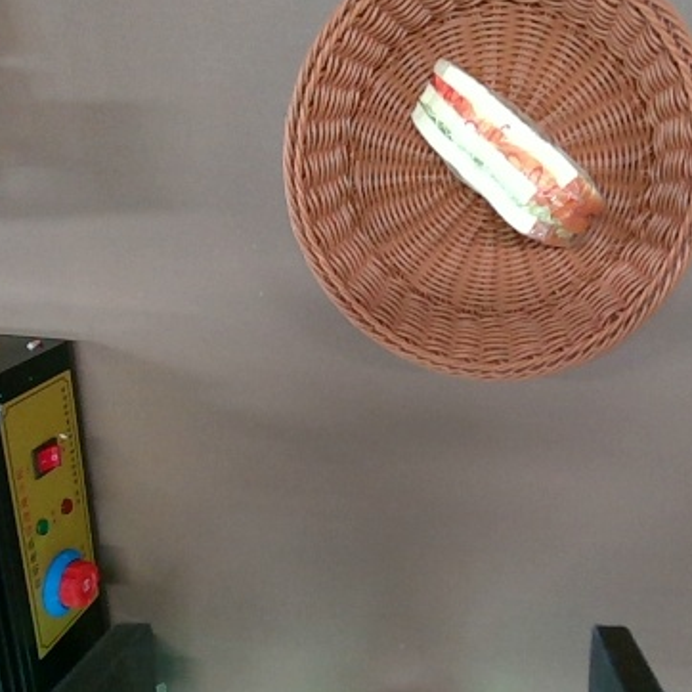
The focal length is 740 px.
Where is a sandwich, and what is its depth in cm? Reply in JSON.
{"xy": [505, 151], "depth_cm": 45.3}
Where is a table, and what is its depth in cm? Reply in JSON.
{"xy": [390, 486], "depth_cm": 65.5}
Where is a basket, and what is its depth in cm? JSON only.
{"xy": [371, 259], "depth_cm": 57.1}
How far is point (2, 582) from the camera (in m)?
0.578
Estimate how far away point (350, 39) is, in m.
0.494
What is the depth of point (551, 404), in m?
0.610
